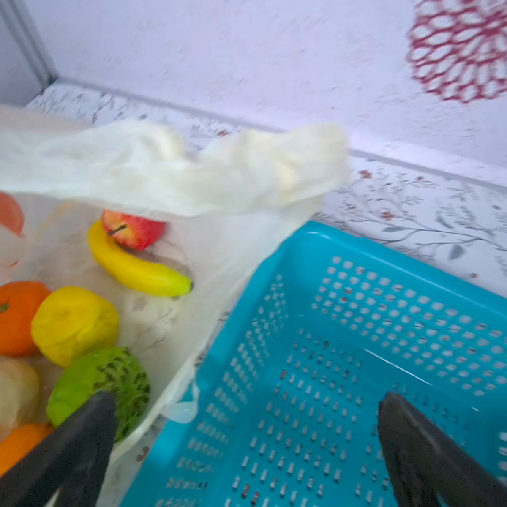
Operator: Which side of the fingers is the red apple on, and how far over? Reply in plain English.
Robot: About 0.127 m to the left.
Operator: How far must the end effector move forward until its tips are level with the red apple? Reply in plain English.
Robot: Still 0.236 m.
